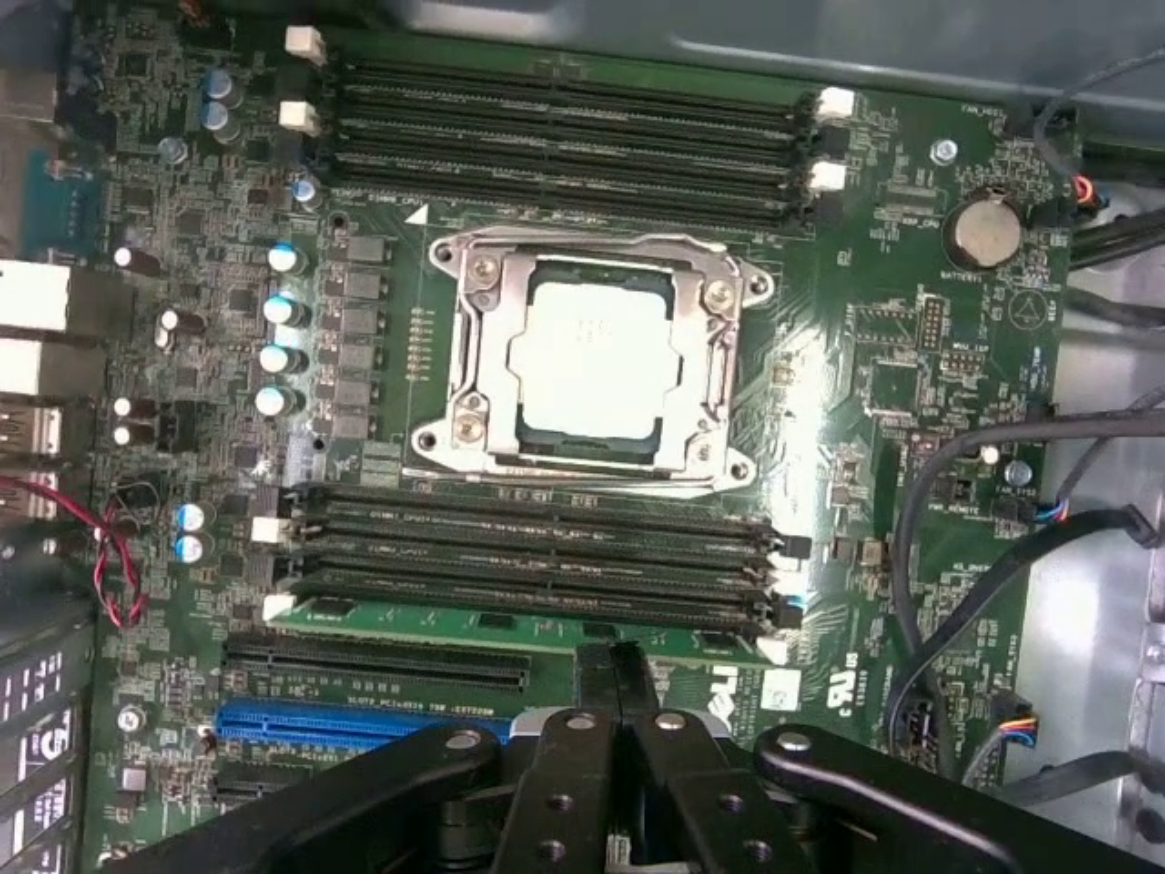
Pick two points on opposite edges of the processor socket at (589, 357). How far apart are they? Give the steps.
Real span ~ 8.3 cm
Edge pixels: (451, 344), (734, 371)
Span in pixels = sqrt((734 - 451)**2 + (371 - 344)**2) = 284 px
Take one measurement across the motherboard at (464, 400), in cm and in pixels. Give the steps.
Real span ~ 29.3 cm
Edge pixels: (96, 436), (1057, 344)
Span in pixels = sqrt((1057 - 96)**2 + (436 - 344)**2) = 965 px
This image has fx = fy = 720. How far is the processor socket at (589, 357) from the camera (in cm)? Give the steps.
Distance from the camera = focal length * real span / span in pixels = 720 * 8.3 / 284 = 21.0 cm
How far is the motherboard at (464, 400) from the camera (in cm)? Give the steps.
Distance from the camera = focal length * real span / span in pixels = 720 * 29.3 / 965 = 21.9 cm
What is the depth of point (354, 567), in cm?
21.4
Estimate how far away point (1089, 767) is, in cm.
20.8
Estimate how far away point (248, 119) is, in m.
0.209
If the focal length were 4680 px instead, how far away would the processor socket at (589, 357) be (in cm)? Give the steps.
Distance from the camera = focal length * real span / span in pixels = 4680 * 8.3 / 284 = 136.8 cm
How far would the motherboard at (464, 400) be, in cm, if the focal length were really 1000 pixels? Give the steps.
Distance from the camera = focal length * real span / span in pixels = 1000 * 29.3 / 965 = 30.4 cm
